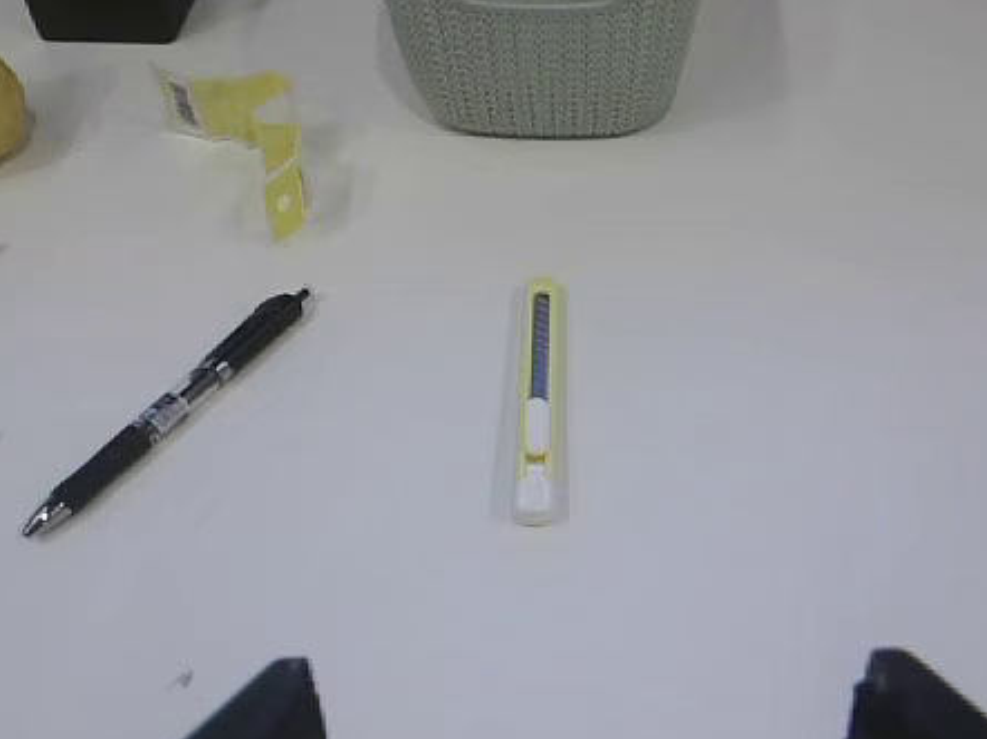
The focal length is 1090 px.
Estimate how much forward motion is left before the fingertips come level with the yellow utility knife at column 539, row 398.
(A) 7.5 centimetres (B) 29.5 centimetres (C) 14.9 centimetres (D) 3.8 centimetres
(B) 29.5 centimetres

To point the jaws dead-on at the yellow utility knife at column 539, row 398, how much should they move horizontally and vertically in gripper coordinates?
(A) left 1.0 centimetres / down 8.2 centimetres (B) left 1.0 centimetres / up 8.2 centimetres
(A) left 1.0 centimetres / down 8.2 centimetres

